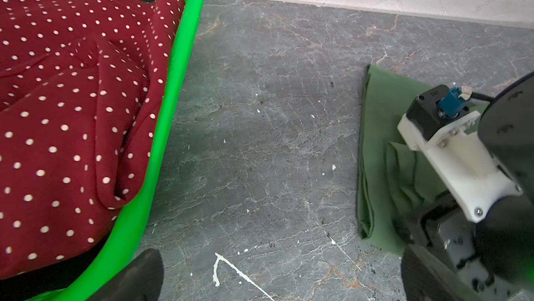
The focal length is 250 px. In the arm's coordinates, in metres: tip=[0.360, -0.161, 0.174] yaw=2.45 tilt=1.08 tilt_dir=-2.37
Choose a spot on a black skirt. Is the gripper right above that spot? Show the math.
Black skirt: pixel (5, 292)
Where the gripper would land: (250, 291)
Offset right in the image ≈ -0.154 m
Offset up in the image ≈ -0.004 m
Image right, in the arm's axes = (cos(yaw), sin(yaw)) = (cos(2.45), sin(2.45)) = (-0.770, 0.638)
Image up, in the arm's axes = (-sin(yaw), cos(yaw)) = (-0.638, -0.770)
Move = offset right × image right + offset up × image up = -0.154 × (-0.770, 0.638) + (-0.004) × (-0.638, -0.770) = (0.121, -0.095) m
New position = tip + move = (0.360, -0.161) + (0.121, -0.095) = (0.481, -0.256) m
Length of the move = √(0.121² + (-0.095)²) = 0.154 m
Lined up (within 0.02 m)? 0.154 ≥ 0.02, so no
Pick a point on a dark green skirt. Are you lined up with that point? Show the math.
Dark green skirt: pixel (376, 144)
Where the gripper would land: (250, 291)
Offset right in the image ≈ 0.151 m
Offset up in the image ≈ 0.151 m
Image right, in the arm's axes = (cos(yaw), sin(yaw)) = (cos(2.45), sin(2.45)) = (-0.770, 0.638)
Image up, in the arm's axes = (-sin(yaw), cos(yaw)) = (-0.638, -0.770)
Move = offset right × image right + offset up × image up = 0.151 × (-0.770, 0.638) + 0.151 × (-0.638, -0.770) = (-0.213, -0.020) m
New position = tip + move = (0.360, -0.161) + (-0.213, -0.020) = (0.147, -0.181) m
Length of the move = √((-0.213)² + (-0.020)²) = 0.214 m
Lined up (within 0.02 m)? 0.214 ≥ 0.02, so no
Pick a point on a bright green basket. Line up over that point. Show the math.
Bright green basket: pixel (170, 106)
Where the gripper would land: (250, 291)
Offset right in the image ≈ -0.075 m
Offset up in the image ≈ 0.105 m
Image right, in the arm's axes = (cos(yaw), sin(yaw)) = (cos(2.45), sin(2.45)) = (-0.770, 0.638)
Image up, in the arm's axes = (-sin(yaw), cos(yaw)) = (-0.638, -0.770)
Move = offset right × image right + offset up × image up = -0.075 × (-0.770, 0.638) + 0.105 × (-0.638, -0.770) = (-0.009, -0.129) m
New position = tip + move = (0.360, -0.161) + (-0.009, -0.129) = (0.351, -0.290) m
Length of the move = √((-0.009)² + (-0.129)²) = 0.129 m
Lined up before moving (within 0.02 m)? 0.129 ≥ 0.02, so no
